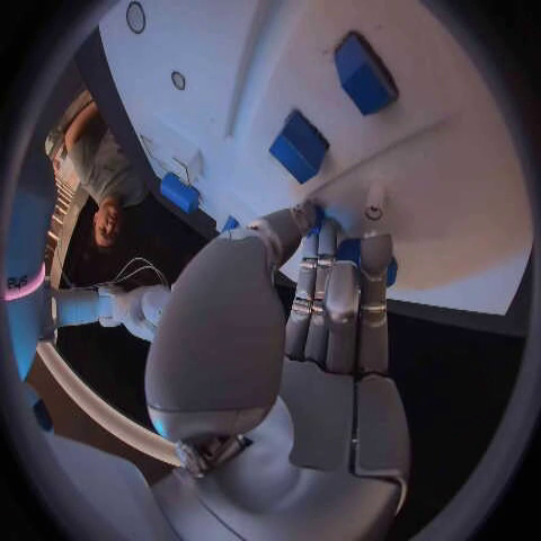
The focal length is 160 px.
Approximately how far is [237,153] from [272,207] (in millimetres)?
54

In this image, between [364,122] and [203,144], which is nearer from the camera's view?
[364,122]

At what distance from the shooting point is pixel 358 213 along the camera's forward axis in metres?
0.091

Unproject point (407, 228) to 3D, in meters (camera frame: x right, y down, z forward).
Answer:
(0.086, -0.022, 0.073)

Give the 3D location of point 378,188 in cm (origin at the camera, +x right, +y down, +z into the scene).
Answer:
(5.6, -3.5, 6.6)

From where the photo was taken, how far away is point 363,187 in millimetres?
74

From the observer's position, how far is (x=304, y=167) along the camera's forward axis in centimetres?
5.9

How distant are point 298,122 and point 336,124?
16mm

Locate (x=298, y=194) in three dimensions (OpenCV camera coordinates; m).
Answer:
(0.019, -0.045, 0.106)

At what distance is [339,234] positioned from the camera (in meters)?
0.122

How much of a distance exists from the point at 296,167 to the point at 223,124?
59 mm

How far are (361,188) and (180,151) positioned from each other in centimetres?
15.4

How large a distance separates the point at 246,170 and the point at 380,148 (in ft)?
0.326

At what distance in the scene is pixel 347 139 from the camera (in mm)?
52

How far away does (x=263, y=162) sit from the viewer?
0.318 ft

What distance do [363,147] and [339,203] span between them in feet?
0.145

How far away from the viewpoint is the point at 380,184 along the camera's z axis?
65 mm

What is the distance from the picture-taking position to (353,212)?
0.307 ft

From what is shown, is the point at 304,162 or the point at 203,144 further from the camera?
the point at 203,144

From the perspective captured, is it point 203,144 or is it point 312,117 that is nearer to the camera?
point 312,117

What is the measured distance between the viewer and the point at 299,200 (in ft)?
0.364
